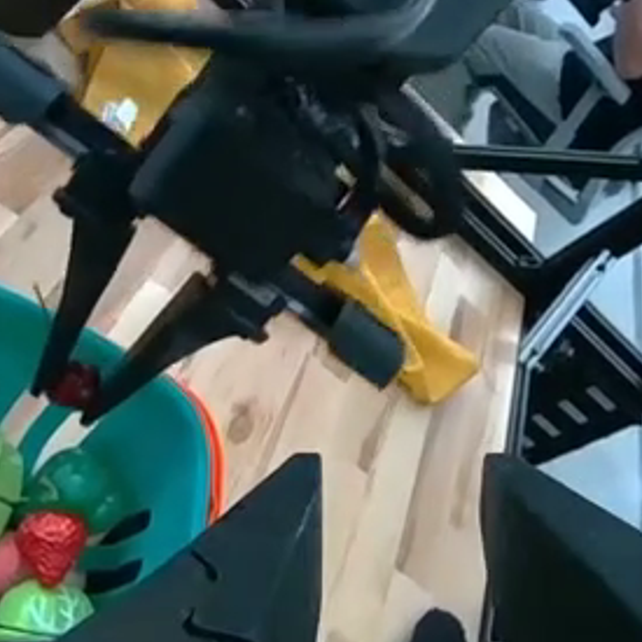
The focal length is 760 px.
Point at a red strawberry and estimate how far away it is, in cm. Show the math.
Pixel: (52, 533)
Opposite edges: (27, 516), (75, 564)
Apparent size = sqrt((75 - 27)^2 + (564 - 516)^2) = 68 px
True size: about 3.2 cm
Distance from the camera = focal length * true size / apparent size = 760 * 3.2 / 68 = 35.8 cm
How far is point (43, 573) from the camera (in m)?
0.352
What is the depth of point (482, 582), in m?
0.626
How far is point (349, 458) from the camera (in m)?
0.589
